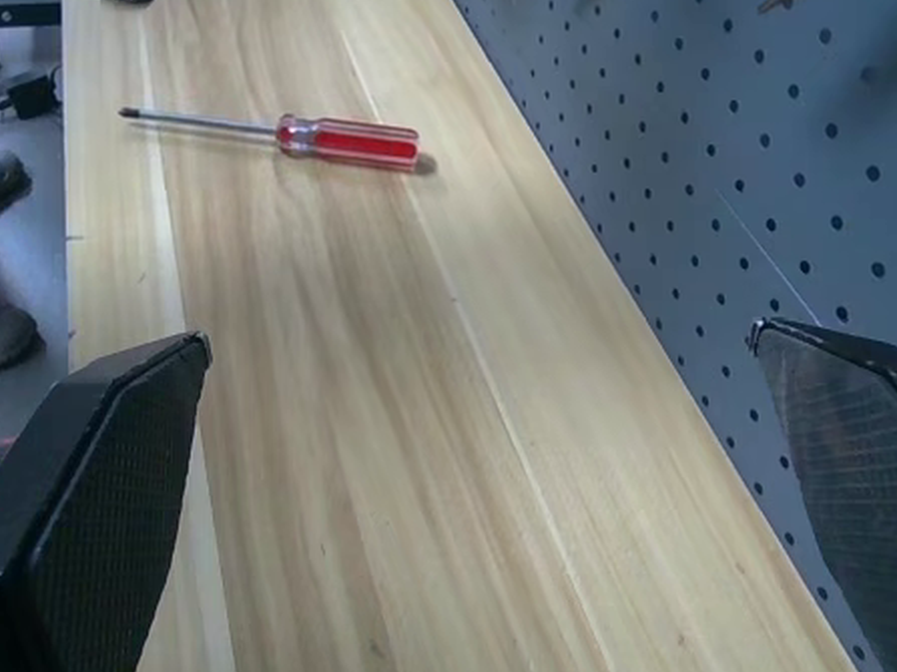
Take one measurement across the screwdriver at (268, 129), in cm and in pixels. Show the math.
True span ≈ 17.6 cm
Edges: (121, 109), (417, 151)
Span in pixels = √((417 − 121)² + (151 − 109)²) = 299 px
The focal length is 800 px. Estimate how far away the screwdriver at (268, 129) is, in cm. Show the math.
Depth = focal length × true span ÷ span in pixels = 800 × 17.6 ÷ 299 = 47.1 cm
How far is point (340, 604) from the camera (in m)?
0.303
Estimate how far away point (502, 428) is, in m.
0.364
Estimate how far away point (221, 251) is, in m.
0.410
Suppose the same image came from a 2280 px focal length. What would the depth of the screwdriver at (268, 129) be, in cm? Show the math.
Depth = focal length × true span ÷ span in pixels = 2280 × 17.6 ÷ 299 = 134.2 cm
